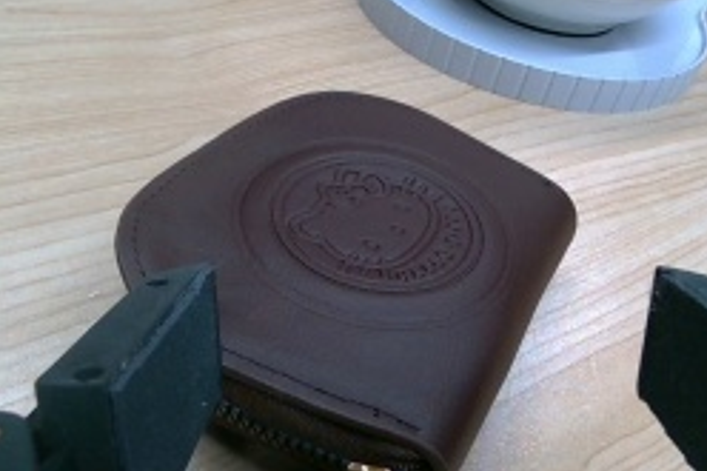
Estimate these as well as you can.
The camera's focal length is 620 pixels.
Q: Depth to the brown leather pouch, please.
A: Around 139 millimeters.
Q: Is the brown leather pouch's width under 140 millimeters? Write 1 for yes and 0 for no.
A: 1
